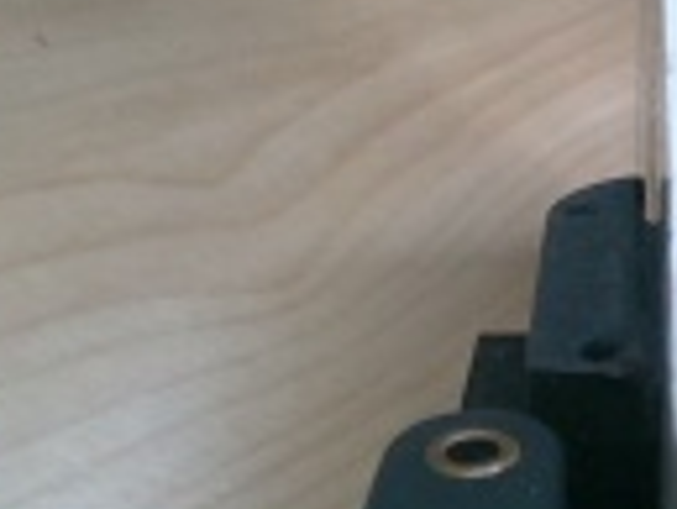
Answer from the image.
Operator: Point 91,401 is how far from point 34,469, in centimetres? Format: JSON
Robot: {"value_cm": 1.4}
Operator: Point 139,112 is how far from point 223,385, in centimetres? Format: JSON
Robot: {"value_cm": 6.1}
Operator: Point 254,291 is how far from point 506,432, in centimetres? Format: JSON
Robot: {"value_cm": 14.2}
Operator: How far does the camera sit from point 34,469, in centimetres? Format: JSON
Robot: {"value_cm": 18.2}
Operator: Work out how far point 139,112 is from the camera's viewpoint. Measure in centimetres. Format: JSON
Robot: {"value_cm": 23.1}
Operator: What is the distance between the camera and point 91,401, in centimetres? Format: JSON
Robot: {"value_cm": 19.1}
